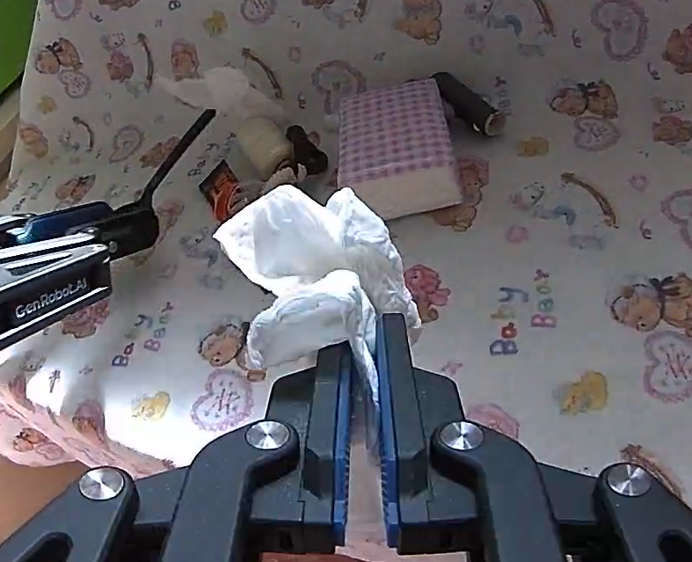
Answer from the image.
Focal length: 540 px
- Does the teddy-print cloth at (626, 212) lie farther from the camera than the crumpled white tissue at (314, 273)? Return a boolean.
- true
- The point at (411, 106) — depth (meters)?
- 0.251 m
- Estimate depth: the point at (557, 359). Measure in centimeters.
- 18.1 cm
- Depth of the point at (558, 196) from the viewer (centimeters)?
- 22.6 cm
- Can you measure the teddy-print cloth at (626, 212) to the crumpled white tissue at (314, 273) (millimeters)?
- 157 mm
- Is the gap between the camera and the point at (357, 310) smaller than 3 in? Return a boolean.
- false
